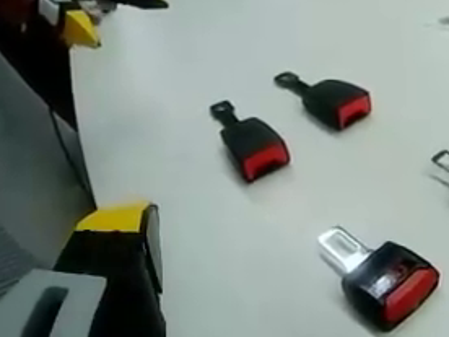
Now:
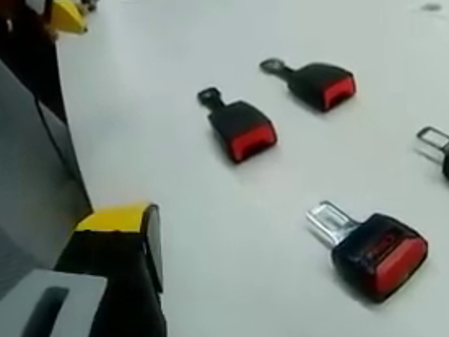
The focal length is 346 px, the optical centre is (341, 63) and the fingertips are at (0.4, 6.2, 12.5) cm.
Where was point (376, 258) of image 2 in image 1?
[387, 287]
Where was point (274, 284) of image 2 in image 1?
[282, 307]
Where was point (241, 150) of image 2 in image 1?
[253, 169]
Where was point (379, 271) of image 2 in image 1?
[389, 300]
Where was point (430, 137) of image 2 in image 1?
[445, 161]
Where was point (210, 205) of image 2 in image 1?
[221, 224]
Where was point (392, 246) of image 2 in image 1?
[404, 277]
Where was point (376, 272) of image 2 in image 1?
[386, 302]
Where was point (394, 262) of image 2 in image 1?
[405, 293]
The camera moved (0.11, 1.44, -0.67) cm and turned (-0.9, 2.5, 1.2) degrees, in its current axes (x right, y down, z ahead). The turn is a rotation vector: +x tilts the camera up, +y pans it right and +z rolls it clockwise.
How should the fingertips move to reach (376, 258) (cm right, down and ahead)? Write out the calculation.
In image 1: (387, 287)
Lens distortion: too large to triangulate
Depth by eye ~ 18.6 cm
Right of the camera ~ 2.2 cm
Down from the camera ~ 11.8 cm
Offset = (right, down, depth) - fingertips = (2.2, 11.8, 18.6) - (0.4, 6.2, 12.5) = (1.8, 5.6, 6.1) cm
Between the fingers? no
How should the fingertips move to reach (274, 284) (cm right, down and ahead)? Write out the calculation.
In image 1: (282, 307)
Lens distortion: too large to triangulate
Depth by eye ~ 19.9 cm
Right of the camera ~ -4.6 cm
Down from the camera ~ 15.1 cm
Offset = (right, down, depth) - fingertips = (-4.6, 15.1, 19.9) - (0.4, 6.2, 12.5) = (-5.0, 8.9, 7.4) cm
Between the fingers? no
